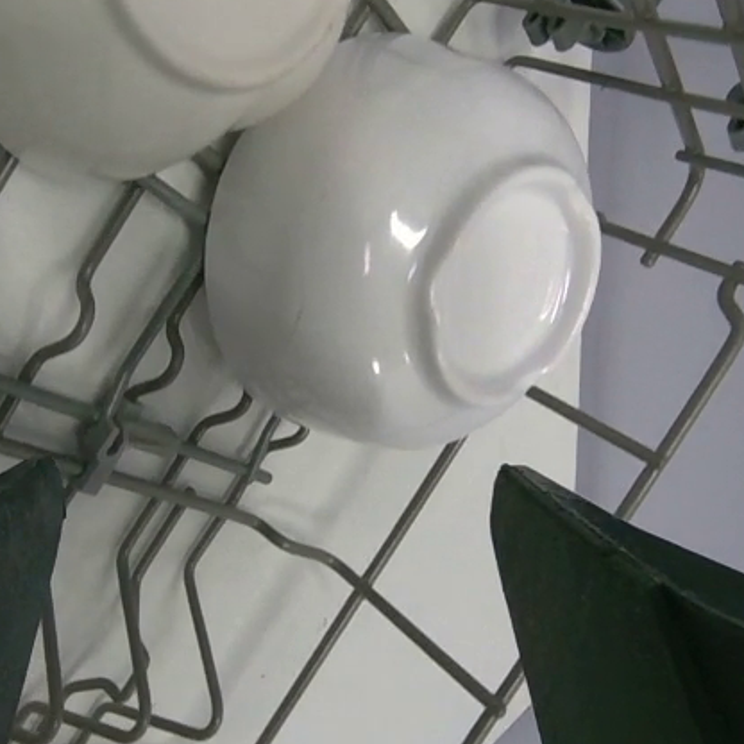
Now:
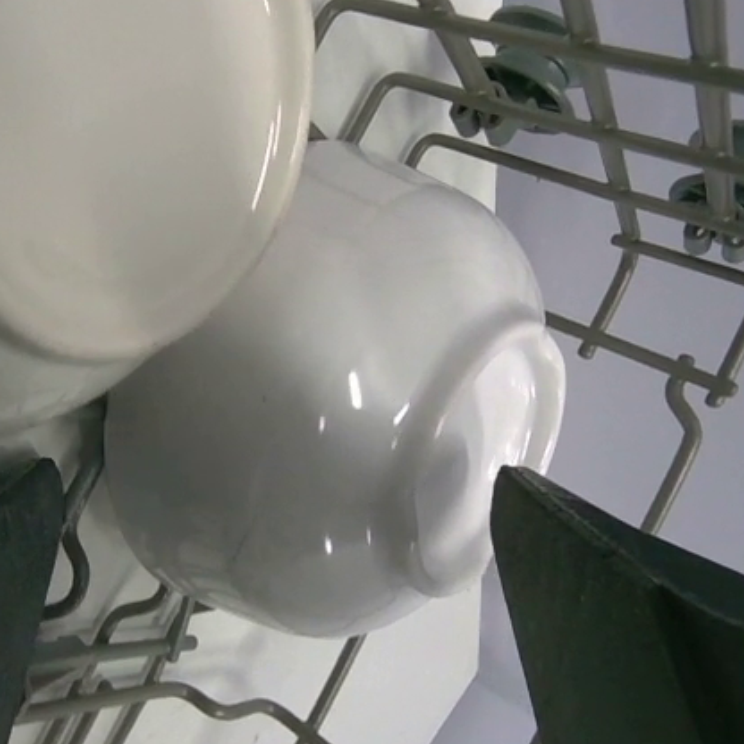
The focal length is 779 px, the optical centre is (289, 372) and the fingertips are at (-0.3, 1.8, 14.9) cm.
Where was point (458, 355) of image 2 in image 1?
[481, 185]
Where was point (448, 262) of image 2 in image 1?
[483, 112]
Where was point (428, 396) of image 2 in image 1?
[448, 219]
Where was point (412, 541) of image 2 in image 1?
[439, 353]
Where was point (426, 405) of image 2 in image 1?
[446, 226]
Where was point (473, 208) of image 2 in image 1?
[524, 80]
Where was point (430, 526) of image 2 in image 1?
[454, 341]
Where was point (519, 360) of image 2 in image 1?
[547, 203]
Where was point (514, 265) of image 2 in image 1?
[544, 125]
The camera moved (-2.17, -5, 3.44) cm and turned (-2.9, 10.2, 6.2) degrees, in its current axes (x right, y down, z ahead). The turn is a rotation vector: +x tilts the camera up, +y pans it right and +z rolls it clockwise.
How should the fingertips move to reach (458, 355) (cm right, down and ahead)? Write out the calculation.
Same point in image 1: (481, 185)
Lens distortion: small
With the camera's turn undone = (481, 185) rotated by (2.9, -10.2, -6.2) degrees = (318, 136)
Shift in y = 136 - 355 = -219 px
Pixels from centre = 136 - 372 = -236 px
Depth = (focal length * move down - pixels from centre * move ahead) / shift = (779 * (-5) - (-236) * 3.44) / (-219) = (-3895 - (-811.84)) / (-219) = -3083.16 / (-219) = 14.1 cm
Right of the camera = (x - centre x) * depth / focal length = (458 - 289) * 14.1 / 779 = 3.1 cm
Down from the camera = (y - centre y) * depth / focal length = (355 - 372) * 14.1 / 779 = -0.3 cm
From the fingertips = (right, down, depth) - fingertips = (3.1, -0.3, 14.1) - (-0.3, 1.8, 14.9) = (3.4, -2.1, -0.8) cm
Between the fingers? no
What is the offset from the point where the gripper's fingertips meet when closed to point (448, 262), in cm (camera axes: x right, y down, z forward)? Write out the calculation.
Same point in image 1: (483, 112)
Lens distortion: small
With the camera's turn undone = (483, 112) rotated by (2.9, -10.2, -6.2) degrees = (312, 62)
Shift in y = 62 - 262 = -200 px
Pixels from centre = 62 - 372 = -310 px
Depth = (focal length * move down - pixels from centre * move ahead) / shift = (779 * (-5) - (-310) * 3.44) / (-200) = (-3895 - (-1066.4)) / (-200) = -2828.6 / (-200) = 14.1 cm
Right of the camera = (x - centre x) * depth / focal length = (448 - 289) * 14.1 / 779 = 2.9 cm
Down from the camera = (y - centre y) * depth / focal length = (262 - 372) * 14.1 / 779 = -2.0 cm
From the fingertips = (right, down, depth) - fingertips = (2.9, -2.0, 14.1) - (-0.3, 1.8, 14.9) = (3.2, -3.8, -0.8) cm
Between the fingers? no
